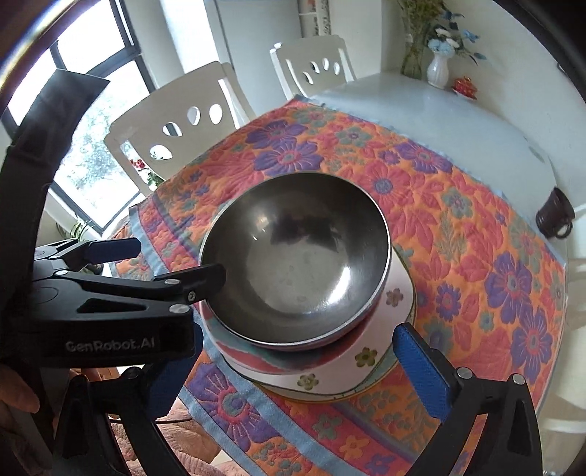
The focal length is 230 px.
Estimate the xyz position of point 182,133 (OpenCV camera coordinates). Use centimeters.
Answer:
(-24.7, -28.0, 39.8)

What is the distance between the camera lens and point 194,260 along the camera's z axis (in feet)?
0.841

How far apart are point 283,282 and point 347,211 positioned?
63 mm

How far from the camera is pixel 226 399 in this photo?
0.183m

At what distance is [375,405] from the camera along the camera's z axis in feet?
0.544

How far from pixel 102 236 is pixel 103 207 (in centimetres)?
27.7

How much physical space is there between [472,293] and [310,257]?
19.9 cm

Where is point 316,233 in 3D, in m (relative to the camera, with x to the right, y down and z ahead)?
(0.016, -0.019, 0.159)

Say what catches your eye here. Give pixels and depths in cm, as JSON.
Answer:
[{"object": "white flower-print plate", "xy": [366, 366], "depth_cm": 14.8}]

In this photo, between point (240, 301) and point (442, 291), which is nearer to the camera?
point (240, 301)

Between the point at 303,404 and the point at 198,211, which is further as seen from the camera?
the point at 198,211

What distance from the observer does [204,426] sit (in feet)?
0.566

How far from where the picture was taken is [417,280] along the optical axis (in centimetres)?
21.7

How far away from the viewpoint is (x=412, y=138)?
1.110 ft

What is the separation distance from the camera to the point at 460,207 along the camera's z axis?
0.252 m

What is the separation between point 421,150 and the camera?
317mm

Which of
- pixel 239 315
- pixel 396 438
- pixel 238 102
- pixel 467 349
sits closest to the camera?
pixel 239 315

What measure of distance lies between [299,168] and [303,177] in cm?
18.0
